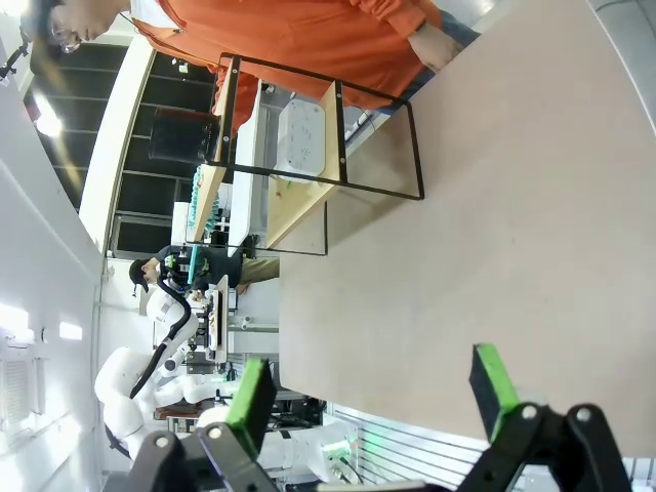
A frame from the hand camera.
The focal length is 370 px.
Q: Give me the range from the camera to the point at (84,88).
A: around 4.58 m
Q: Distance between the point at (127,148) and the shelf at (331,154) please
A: around 5.45 m
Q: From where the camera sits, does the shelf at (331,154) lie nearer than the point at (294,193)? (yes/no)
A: yes
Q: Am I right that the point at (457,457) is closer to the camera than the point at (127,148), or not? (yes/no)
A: yes
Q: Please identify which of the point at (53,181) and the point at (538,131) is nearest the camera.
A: the point at (538,131)
